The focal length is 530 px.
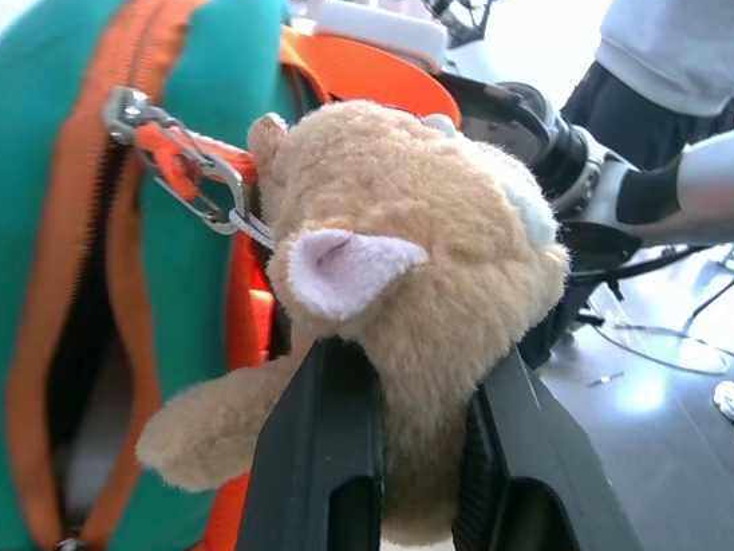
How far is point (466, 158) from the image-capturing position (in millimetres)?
83

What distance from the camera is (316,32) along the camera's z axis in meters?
0.212

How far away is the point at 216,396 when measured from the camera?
94 millimetres

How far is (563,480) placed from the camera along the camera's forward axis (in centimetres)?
6.0

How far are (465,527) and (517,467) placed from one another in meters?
0.016

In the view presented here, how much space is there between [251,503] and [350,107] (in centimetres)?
6.7

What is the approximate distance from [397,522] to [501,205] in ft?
0.156

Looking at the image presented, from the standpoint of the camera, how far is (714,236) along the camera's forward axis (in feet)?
1.101

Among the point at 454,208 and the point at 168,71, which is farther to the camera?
the point at 168,71

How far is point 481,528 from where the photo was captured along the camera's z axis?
63mm

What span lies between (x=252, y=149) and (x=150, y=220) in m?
0.027

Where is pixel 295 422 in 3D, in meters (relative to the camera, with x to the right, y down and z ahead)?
(-0.009, 0.018, 0.064)

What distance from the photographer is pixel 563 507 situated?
0.189ft

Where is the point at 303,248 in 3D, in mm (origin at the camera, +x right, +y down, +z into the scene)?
(-9, -4, 73)

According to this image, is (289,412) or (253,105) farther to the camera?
(253,105)

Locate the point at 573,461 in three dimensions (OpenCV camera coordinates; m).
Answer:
(0.024, 0.022, 0.062)

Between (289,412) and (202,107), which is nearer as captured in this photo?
(289,412)

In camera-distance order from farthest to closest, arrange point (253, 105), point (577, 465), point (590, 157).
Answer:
point (590, 157) → point (253, 105) → point (577, 465)

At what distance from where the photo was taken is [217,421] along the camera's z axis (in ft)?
0.299

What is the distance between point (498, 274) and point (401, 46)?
166 mm

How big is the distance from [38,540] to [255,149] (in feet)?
0.352

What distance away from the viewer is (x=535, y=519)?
61 mm

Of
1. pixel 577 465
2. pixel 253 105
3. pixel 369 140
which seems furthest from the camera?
pixel 253 105
